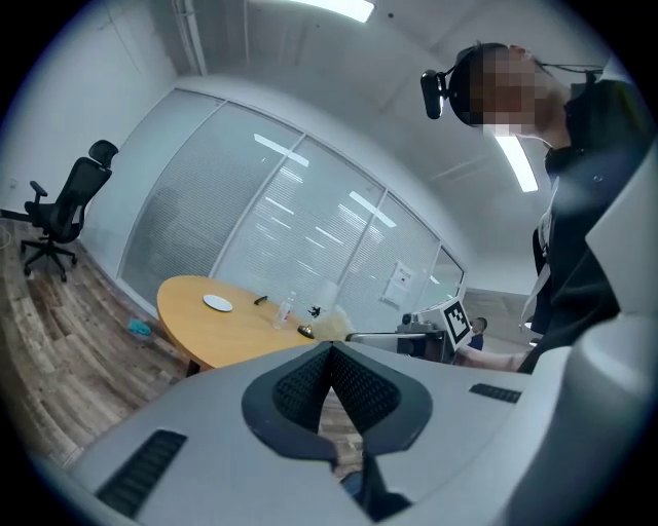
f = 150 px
Which is closer to where the photo was taken from, the spot at pixel [455, 276] or the spot at pixel [190, 302]?
Answer: spot at pixel [190, 302]
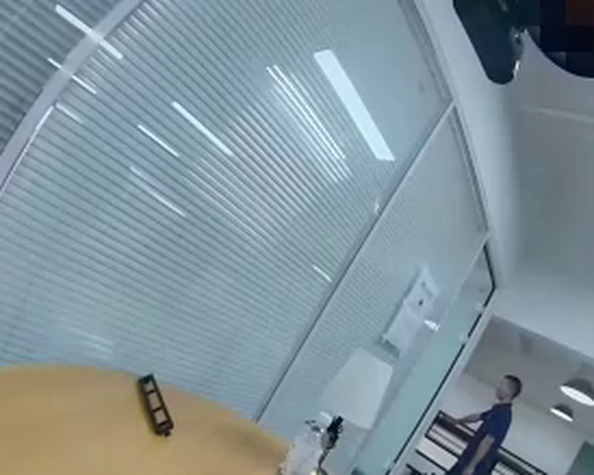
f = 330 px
Which is closer to where the photo was taken from, the spot at pixel [137, 187] or the spot at pixel [230, 402]?
Answer: spot at pixel [137, 187]
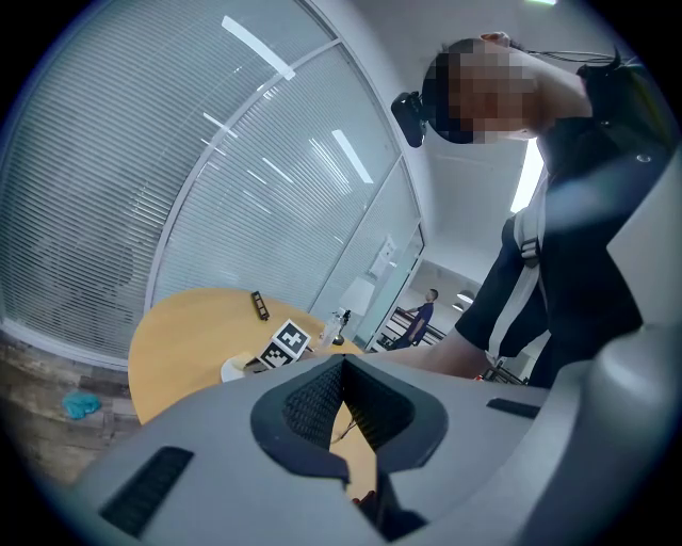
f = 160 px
Which is closer to where the photo was taken from, the spot at pixel [440, 231] or the spot at pixel [394, 277]?
Answer: spot at pixel [394, 277]
